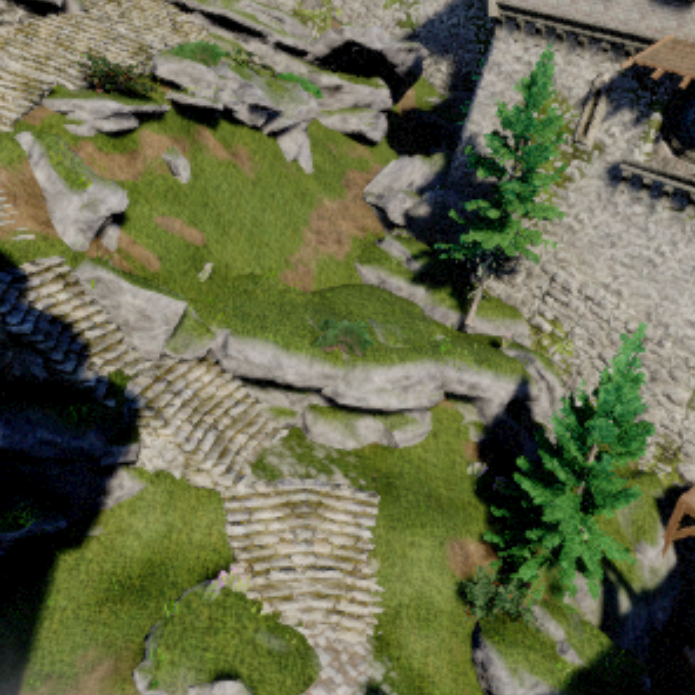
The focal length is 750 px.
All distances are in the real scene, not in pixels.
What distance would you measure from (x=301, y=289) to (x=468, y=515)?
10325 mm

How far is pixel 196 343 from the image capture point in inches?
898

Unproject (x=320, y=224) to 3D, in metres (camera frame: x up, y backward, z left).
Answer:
(5.19, -30.92, 1.02)

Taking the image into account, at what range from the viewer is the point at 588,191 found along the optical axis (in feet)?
92.6

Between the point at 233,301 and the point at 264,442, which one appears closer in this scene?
the point at 264,442

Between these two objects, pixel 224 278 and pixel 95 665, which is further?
pixel 224 278

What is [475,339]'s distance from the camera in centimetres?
2832

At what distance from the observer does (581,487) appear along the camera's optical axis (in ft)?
70.7

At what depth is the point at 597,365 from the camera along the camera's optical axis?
2806 cm

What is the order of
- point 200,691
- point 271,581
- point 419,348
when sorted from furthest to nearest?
1. point 419,348
2. point 271,581
3. point 200,691

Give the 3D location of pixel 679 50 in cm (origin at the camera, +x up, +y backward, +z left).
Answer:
(1065, -2471, -1192)

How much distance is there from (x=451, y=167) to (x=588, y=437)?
16.0 meters

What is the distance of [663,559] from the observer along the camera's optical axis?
83.0 feet

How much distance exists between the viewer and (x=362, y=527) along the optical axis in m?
21.5

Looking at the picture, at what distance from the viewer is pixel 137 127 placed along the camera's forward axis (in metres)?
26.1

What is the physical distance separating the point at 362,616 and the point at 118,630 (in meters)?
5.77

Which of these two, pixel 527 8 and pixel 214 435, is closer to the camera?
pixel 214 435

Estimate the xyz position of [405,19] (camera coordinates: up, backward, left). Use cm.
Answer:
(2234, -4867, -392)

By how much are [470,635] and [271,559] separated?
18.7ft

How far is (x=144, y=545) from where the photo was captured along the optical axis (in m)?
19.7

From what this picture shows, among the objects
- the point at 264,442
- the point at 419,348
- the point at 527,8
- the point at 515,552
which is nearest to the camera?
the point at 515,552

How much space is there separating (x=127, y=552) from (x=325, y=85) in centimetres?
2479

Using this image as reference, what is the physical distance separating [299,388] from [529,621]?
954 cm
